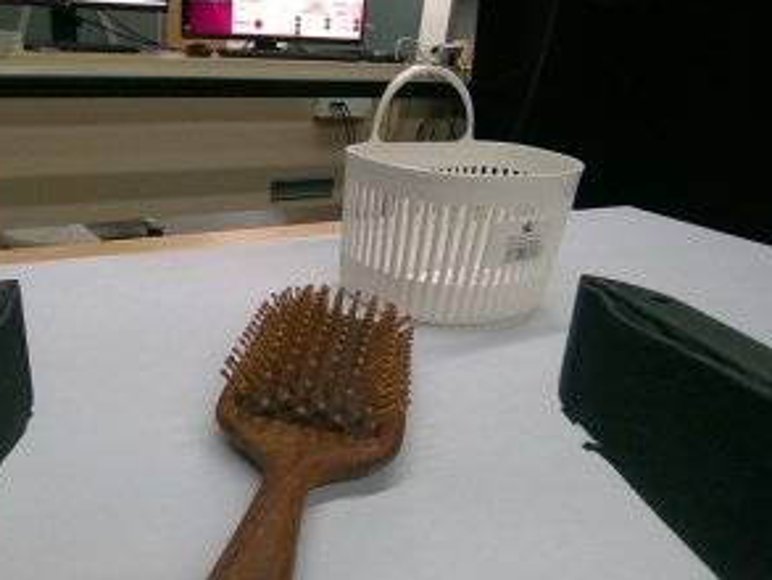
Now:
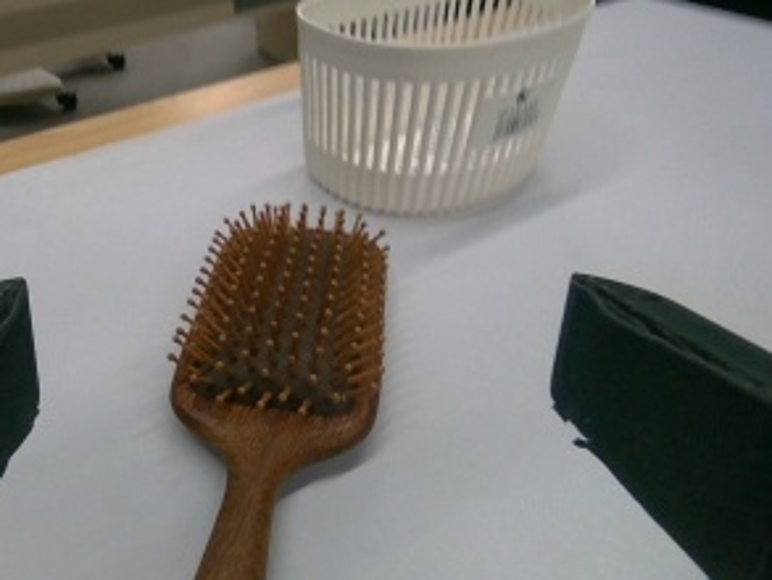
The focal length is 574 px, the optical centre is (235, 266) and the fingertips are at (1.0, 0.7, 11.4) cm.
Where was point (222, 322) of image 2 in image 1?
[268, 358]
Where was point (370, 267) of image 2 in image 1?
[397, 338]
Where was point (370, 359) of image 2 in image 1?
[395, 398]
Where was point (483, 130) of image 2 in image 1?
[495, 251]
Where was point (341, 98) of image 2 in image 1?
[376, 215]
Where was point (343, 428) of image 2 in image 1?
[372, 449]
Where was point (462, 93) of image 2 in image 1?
[477, 216]
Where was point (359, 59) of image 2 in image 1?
[393, 181]
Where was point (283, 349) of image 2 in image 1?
[320, 380]
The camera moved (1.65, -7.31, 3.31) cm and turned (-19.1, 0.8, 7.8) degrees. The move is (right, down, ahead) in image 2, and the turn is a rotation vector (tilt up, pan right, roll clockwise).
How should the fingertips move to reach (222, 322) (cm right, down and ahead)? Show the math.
In image 1: (268, 358)
Lens distortion: small
Without the rotation = (268, 358) rotated by (19.1, -0.8, -7.8) degrees = (259, 161)
Disparity in y = 161 - 322 = -161 px
Pixels from centre = 161 - 266 = -105 px
Depth = (focal length * move down - pixels from centre * move ahead) / disparity = (574 * (-7.31) - (-105) * 3.31) / (-161) = (-4195.94 - (-347.55)) / (-161) = -3848.39 / (-161) = 23.9 cm
Right of the camera = (x - centre x) * depth / focal length = (222 - 235) * 23.9 / 574 = -0.5 cm
Down from the camera = (y - centre y) * depth / focal length = (322 - 266) * 23.9 / 574 = 2.3 cm
Offset = (right, down, depth) - fingertips = (-0.5, 2.3, 23.9) - (1.0, 0.7, 11.4) = (-1.5, 1.6, 12.5) cm
Between the fingers? no
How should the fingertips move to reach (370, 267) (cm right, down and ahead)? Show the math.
In image 1: (397, 338)
Lens distortion: small
Without the rotation = (397, 338) rotated by (19.1, -0.8, -7.8) degrees = (387, 122)
Disparity in y = 122 - 267 = -145 px
Pixels from centre = 122 - 266 = -144 px
Depth = (focal length * move down - pixels from centre * move ahead) / disparity = (574 * (-7.31) - (-144) * 3.31) / (-145) = (-4195.94 - (-476.64)) / (-145) = -3719.3 / (-145) = 25.7 cm
Right of the camera = (x - centre x) * depth / focal length = (370 - 235) * 25.7 / 574 = 6.0 cm
Down from the camera = (y - centre y) * depth / focal length = (267 - 266) * 25.7 / 574 = 0.0 cm
Offset = (right, down, depth) - fingertips = (6.0, 0.0, 25.7) - (1.0, 0.7, 11.4) = (5.0, -0.7, 14.3) cm
Between the fingers? no
